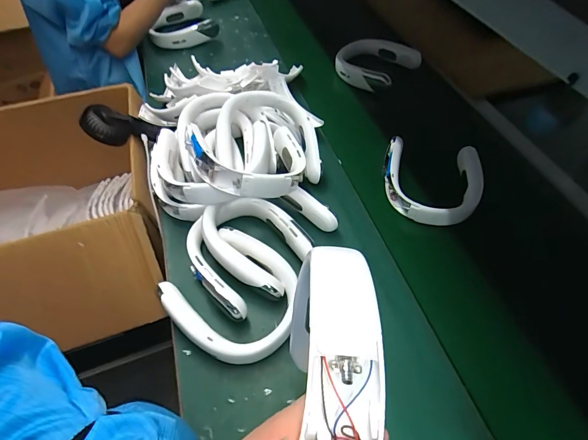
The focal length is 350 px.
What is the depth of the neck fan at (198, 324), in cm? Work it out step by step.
Edge pixels: (166, 281), (239, 365)
Real size ≈ 17.7 cm
Size in pixels = sqrt((239 - 166)^2 + (365 - 281)^2) = 111 px
Distance from the camera = focal length * real size / size in pixels = 350 * 17.7 / 111 = 55.8 cm
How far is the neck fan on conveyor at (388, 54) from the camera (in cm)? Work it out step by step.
Edge pixels: (335, 63), (421, 63)
Real size ≈ 23.8 cm
Size in pixels = 421 - 335 = 86 px
Distance from the camera = focal length * real size / size in pixels = 350 * 23.8 / 86 = 96.9 cm
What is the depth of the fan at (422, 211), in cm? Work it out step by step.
Edge pixels: (384, 181), (483, 181)
Real size ≈ 20.2 cm
Size in pixels = 483 - 384 = 99 px
Distance from the camera = focal length * real size / size in pixels = 350 * 20.2 / 99 = 71.4 cm
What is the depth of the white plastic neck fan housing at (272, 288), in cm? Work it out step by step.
Edge pixels: (206, 206), (283, 293)
Real size ≈ 20.1 cm
Size in pixels = sqrt((283 - 206)^2 + (293 - 206)^2) = 116 px
Distance from the camera = focal length * real size / size in pixels = 350 * 20.1 / 116 = 60.6 cm
